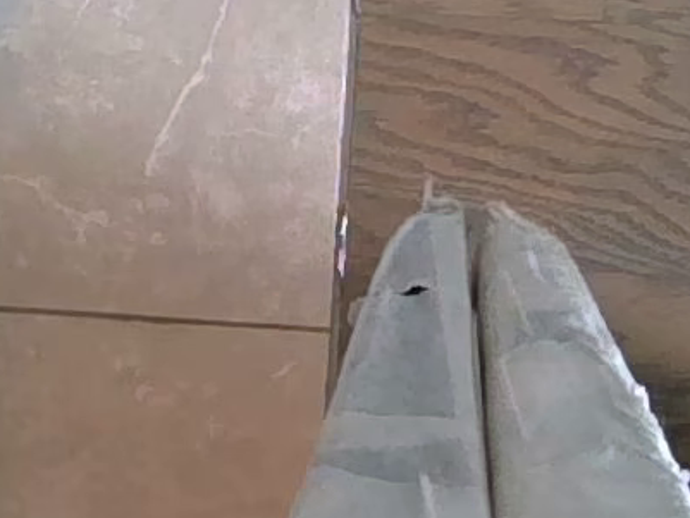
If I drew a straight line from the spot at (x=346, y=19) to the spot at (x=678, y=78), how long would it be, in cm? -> 17.6 centimeters.
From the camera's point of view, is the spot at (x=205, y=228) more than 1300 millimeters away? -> No.
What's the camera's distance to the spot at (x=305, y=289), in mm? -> 589 millimeters.
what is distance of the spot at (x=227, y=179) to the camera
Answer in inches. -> 23.2 inches.
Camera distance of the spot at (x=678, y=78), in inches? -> 22.9 inches.
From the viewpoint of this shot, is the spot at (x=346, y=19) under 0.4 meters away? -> No.
